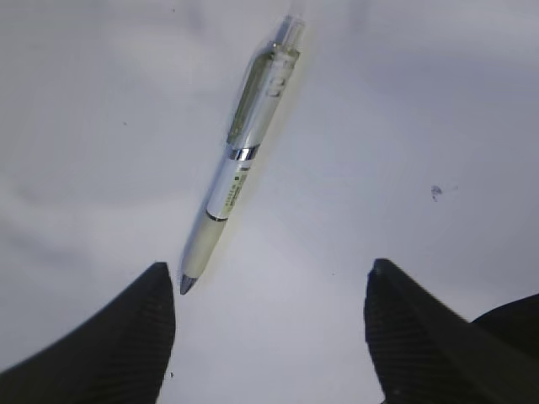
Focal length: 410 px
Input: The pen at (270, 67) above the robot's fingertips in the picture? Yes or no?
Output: yes
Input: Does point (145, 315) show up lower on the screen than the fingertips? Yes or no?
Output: yes
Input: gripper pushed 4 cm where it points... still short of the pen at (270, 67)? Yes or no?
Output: yes
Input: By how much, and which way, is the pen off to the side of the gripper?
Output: right by 0.3 cm
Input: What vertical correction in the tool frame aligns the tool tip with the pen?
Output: up by 4.8 cm
